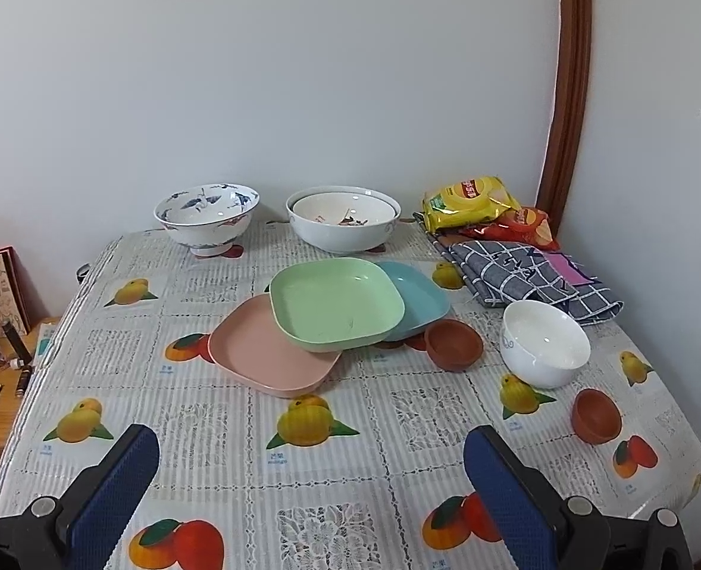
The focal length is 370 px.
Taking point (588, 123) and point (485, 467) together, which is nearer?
point (485, 467)

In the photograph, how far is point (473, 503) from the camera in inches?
10.59

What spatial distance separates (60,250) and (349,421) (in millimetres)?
728

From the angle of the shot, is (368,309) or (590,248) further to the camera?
(590,248)

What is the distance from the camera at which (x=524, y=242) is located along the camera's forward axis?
64.4cm

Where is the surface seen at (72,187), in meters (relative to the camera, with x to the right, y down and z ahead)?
(-0.553, -0.218, 0.570)

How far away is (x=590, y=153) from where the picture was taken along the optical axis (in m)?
0.67

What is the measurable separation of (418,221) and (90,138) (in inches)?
26.79

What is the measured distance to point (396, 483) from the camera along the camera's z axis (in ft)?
0.94

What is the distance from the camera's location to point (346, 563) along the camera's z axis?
0.723 feet

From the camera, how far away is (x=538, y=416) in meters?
0.35

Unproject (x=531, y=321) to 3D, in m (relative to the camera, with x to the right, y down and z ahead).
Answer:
(0.237, 0.042, 0.435)

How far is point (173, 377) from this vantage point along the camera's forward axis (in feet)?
1.18

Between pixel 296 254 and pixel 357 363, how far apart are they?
25.4 centimetres

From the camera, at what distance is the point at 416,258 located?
619 millimetres

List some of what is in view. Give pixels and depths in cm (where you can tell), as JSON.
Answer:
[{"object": "blue plate", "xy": [417, 297], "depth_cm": 50.4}, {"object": "pink plate", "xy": [259, 363], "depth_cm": 38.7}, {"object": "green plate", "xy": [338, 300], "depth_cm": 43.7}, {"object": "white bowl", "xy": [545, 345], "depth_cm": 42.4}, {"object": "brown cup", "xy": [454, 345], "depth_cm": 42.6}, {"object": "patterned bowl", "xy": [207, 220]}]

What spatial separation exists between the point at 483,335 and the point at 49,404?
0.55 m

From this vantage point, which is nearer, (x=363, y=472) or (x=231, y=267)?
(x=363, y=472)
